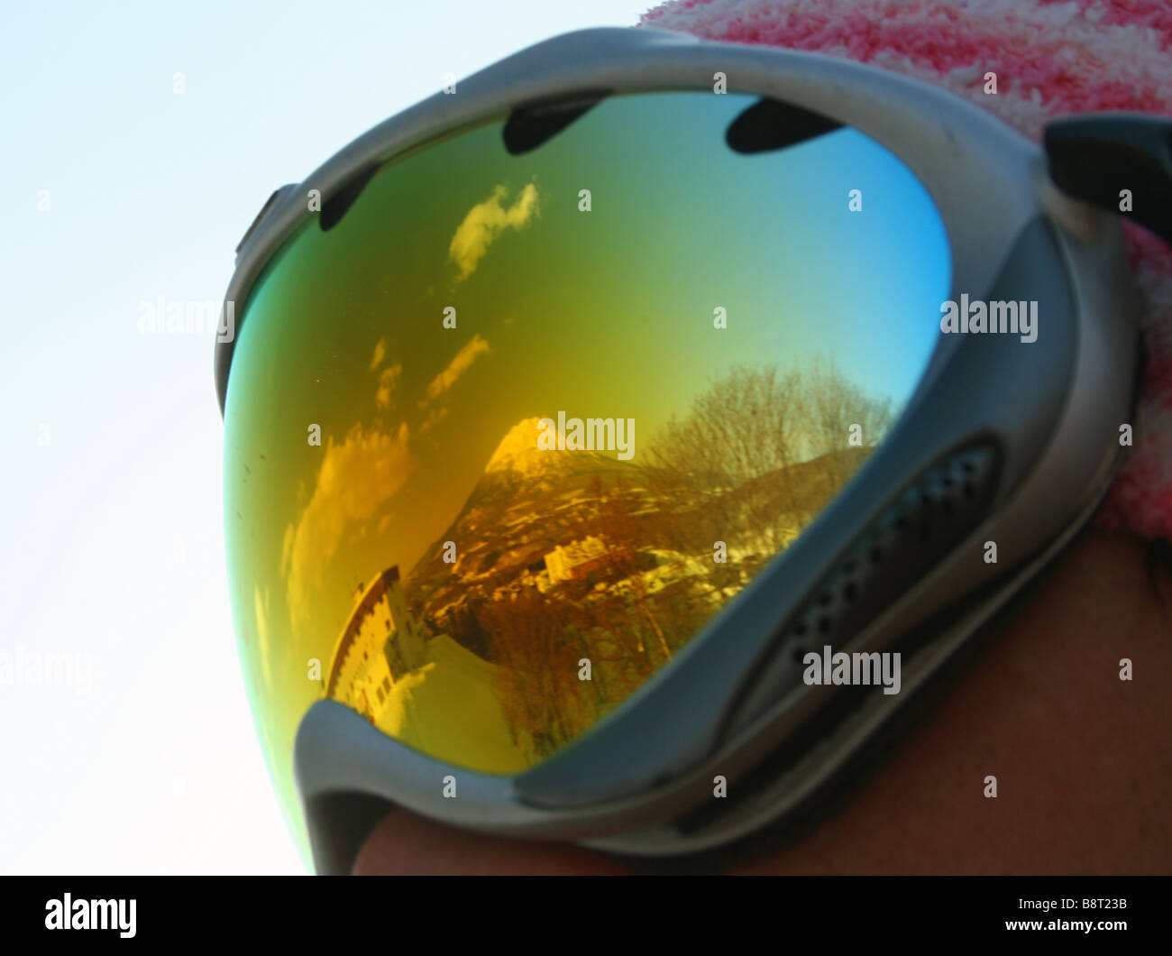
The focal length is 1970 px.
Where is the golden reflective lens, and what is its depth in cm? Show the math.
Pixel: (559, 416)
Edges: (242, 656), (893, 157)
Span in the image = √((893 - 242)² + (656 - 157)²) = 820 px
Real span ≈ 12.5 cm
Depth = focal length × real span / span in the image = 1970 × 12.5 / 820 = 30.0 cm
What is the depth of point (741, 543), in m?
0.28
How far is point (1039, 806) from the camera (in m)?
0.27
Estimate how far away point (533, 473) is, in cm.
30.0
